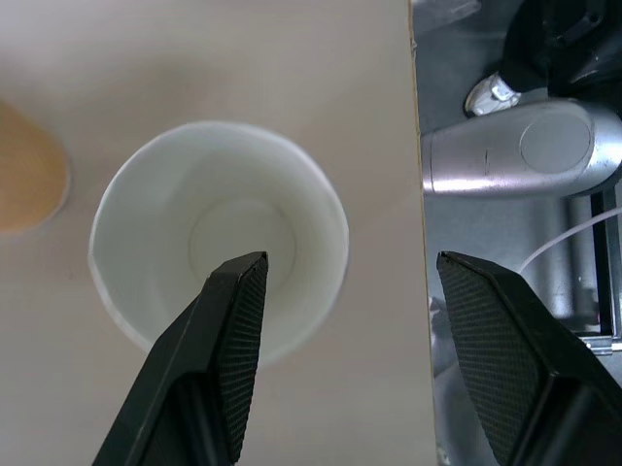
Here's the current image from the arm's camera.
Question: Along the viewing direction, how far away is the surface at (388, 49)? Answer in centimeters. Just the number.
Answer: 21.9

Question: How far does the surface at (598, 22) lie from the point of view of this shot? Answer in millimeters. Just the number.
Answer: 293

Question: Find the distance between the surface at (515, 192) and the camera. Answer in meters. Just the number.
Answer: 0.377

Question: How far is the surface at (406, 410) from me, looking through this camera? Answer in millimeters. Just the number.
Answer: 223

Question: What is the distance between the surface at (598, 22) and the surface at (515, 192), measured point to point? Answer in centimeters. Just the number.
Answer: 15.0

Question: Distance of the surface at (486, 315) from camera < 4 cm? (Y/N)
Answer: N

